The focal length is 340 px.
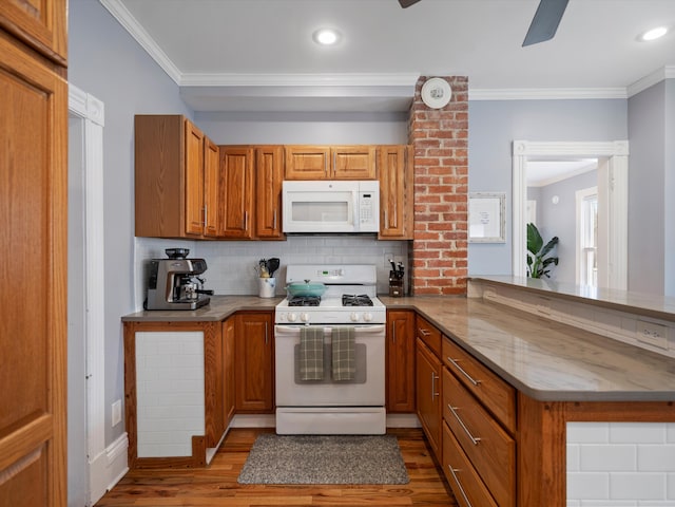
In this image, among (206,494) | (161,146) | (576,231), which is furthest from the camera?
(576,231)

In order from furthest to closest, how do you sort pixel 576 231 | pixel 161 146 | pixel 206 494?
pixel 576 231
pixel 161 146
pixel 206 494

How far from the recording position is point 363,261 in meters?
3.23

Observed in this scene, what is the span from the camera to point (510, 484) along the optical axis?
3.61 feet

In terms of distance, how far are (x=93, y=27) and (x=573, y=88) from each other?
12.1 ft

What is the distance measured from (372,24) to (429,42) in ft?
1.59

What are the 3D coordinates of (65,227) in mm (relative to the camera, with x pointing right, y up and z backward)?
(-720, 69, -913)

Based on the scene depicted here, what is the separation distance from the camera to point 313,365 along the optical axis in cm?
241

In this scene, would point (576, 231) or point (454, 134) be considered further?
point (576, 231)

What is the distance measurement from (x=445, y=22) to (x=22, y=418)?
2.77 metres

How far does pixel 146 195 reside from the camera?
225 centimetres

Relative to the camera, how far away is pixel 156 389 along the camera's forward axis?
2107 millimetres

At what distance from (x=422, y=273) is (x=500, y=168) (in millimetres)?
1255

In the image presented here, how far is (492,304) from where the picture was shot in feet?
8.33

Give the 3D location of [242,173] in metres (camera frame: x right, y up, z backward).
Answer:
(-0.82, 0.69, -2.96)

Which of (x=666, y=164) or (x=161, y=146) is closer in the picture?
(x=161, y=146)

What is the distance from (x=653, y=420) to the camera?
0.95m

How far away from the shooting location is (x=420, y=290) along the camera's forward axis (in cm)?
298

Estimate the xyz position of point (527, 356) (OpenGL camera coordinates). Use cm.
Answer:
(70, -38, -126)

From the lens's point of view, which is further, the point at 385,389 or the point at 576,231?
the point at 576,231

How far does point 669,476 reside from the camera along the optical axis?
949mm

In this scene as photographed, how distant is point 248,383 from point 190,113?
2.43 metres

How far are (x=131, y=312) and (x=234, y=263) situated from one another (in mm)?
1152
